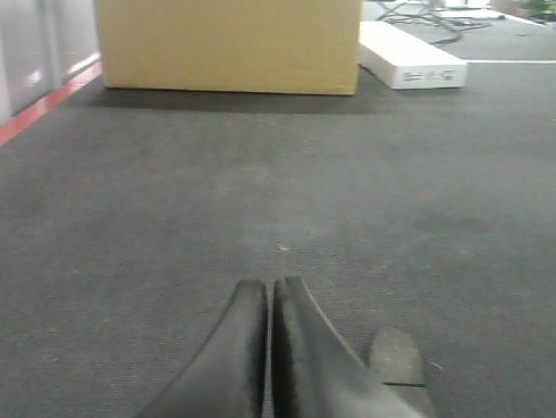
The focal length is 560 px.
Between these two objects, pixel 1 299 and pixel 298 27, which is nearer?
pixel 1 299

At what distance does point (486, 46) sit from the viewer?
1481mm

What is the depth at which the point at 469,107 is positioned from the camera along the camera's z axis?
926 millimetres

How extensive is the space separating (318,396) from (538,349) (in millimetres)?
354

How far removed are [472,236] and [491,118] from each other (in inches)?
16.49

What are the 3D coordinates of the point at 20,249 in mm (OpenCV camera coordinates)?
(-225, 35, 491)

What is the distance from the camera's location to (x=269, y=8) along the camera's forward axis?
36.39 inches

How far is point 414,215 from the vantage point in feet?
1.830

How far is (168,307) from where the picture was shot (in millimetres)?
417

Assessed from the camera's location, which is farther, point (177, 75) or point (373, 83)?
point (373, 83)

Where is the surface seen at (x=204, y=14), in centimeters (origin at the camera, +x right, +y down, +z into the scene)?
(-12.5, -33.1, 93.3)

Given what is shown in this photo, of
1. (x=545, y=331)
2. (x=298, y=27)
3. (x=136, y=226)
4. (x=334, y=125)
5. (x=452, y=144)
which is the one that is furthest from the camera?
(x=298, y=27)

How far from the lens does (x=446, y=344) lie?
0.384m

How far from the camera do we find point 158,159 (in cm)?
68.9

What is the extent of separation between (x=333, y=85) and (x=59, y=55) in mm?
545

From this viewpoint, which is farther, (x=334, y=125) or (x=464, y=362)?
(x=334, y=125)

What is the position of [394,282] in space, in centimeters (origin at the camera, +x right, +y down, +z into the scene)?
(9.2, 5.8, 45.0)

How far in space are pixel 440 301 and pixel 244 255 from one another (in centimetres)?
16.4

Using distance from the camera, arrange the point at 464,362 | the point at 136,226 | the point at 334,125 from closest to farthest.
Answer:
the point at 464,362, the point at 136,226, the point at 334,125

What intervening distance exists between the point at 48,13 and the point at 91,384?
0.889 meters

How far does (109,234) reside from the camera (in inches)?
20.30

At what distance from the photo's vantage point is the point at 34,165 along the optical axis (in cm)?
66.9

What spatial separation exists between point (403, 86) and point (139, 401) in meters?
0.835
